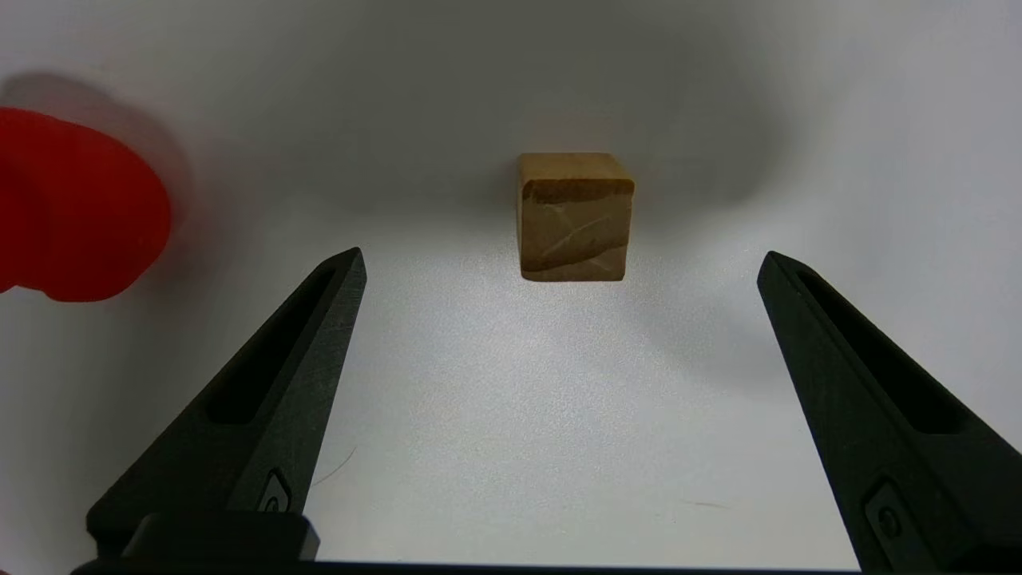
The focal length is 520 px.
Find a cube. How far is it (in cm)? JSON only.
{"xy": [574, 216], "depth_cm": 12.0}
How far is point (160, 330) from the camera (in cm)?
15.3
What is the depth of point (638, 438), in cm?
18.9
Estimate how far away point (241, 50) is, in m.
0.123
